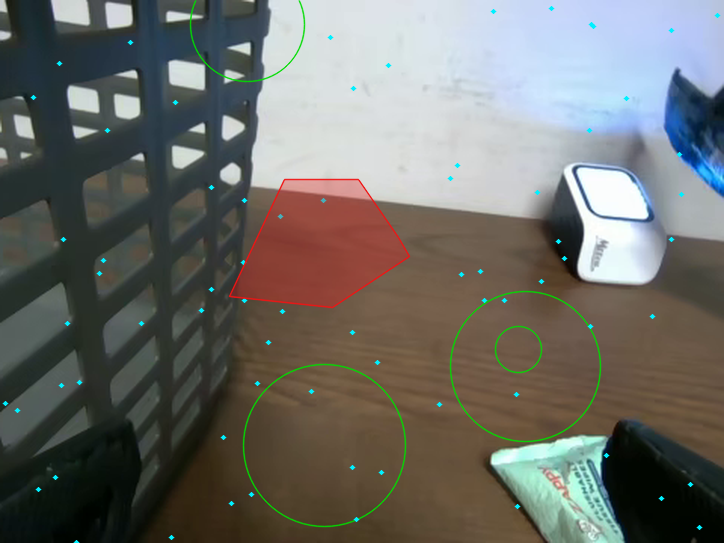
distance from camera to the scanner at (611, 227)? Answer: 46.6 centimeters
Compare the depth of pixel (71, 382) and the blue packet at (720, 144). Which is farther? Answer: The blue packet at (720, 144)
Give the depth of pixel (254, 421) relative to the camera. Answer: 30.6 centimeters
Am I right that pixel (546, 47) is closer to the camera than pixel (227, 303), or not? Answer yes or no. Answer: No
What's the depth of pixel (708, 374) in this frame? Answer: 39.6 centimeters
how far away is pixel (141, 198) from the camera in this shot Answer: 14.9 centimeters
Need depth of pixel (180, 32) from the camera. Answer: 14.6 centimeters
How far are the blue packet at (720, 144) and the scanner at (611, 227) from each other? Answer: 11.5 centimeters
